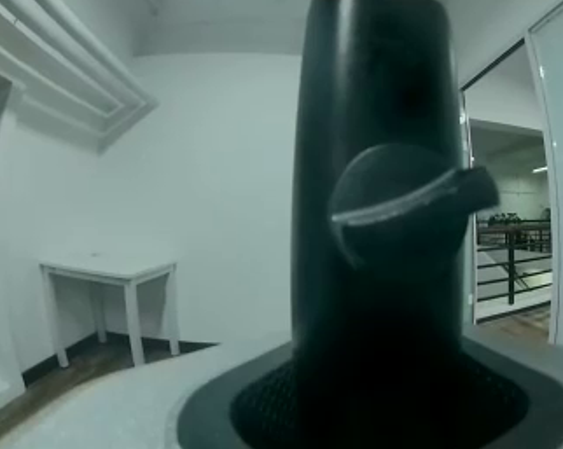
The estimated depth of the surface at (544, 48) from the camera is 0.87 metres.
The estimated depth of the surface at (523, 252) from the camera is 2.26 metres.
Relative to the camera, the surface at (502, 98) sits at a depth of 2.01 metres.
Taking depth into account, the surface at (502, 98) and the surface at (186, 62) are 3.31 metres apart.
The surface at (186, 62) appears at a camera distance of 2.23 metres.
The surface at (507, 84) lies at roughly 1.98 metres from the camera.
The camera is separated from the surface at (264, 262) by 2.16 metres.
Looking through the camera, the surface at (469, 95) is about 2.05 metres away.
